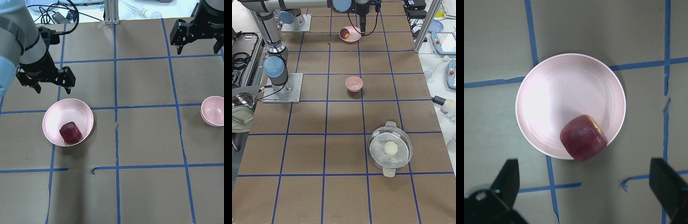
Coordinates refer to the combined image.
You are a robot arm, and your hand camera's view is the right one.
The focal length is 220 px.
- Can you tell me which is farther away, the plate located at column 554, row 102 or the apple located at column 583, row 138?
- The plate.
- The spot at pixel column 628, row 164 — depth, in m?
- The depth is 0.458 m.
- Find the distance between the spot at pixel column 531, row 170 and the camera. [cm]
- Roughly 44.7 cm.
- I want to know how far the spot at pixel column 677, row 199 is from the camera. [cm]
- Around 11.0 cm.
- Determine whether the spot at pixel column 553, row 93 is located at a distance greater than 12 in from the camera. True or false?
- True.
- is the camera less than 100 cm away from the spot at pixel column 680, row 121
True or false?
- True.
